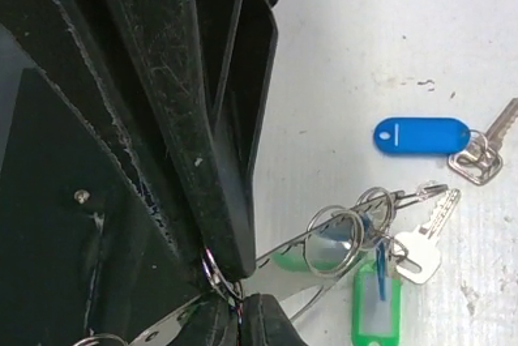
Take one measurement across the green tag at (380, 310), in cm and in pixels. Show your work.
Actual size: about 2.2 cm
Endpoints: (352, 309), (398, 312)
Apparent size = sqrt((398 - 352)^2 + (312 - 309)^2) = 46 px
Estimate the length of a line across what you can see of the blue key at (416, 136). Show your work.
Actual size: about 4.9 cm
Endpoints: (373, 136), (470, 136)
Apparent size = 470 - 373 = 97 px
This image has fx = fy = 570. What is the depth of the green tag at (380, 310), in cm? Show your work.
Depth = focal length * actual size / apparent size = 570 * 2.2 / 46 = 27.3 cm
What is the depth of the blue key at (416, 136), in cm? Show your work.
Depth = focal length * actual size / apparent size = 570 * 4.9 / 97 = 28.8 cm
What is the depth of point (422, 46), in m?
0.317
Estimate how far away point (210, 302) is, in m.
0.132
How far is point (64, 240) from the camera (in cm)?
31.8
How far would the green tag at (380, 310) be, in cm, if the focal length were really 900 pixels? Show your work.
Depth = focal length * actual size / apparent size = 900 * 2.2 / 46 = 43.0 cm
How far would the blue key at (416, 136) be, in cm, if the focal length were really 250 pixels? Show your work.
Depth = focal length * actual size / apparent size = 250 * 4.9 / 97 = 12.6 cm
